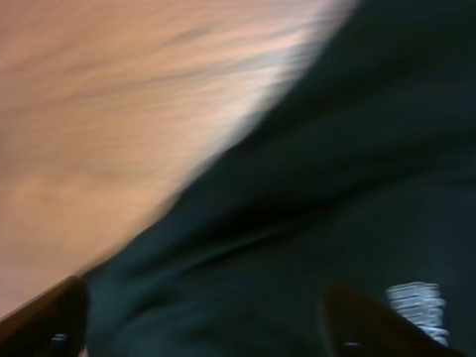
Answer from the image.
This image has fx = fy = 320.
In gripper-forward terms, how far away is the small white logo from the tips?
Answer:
approximately 9.5 centimetres
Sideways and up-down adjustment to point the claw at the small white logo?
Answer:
right: 15.0 centimetres and down: 10.2 centimetres
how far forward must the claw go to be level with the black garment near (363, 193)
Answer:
approximately 12.6 centimetres
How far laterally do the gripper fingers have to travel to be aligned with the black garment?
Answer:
right: 11.0 centimetres
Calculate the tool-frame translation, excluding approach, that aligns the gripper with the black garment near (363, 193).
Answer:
right: 11.0 centimetres and down: 3.2 centimetres
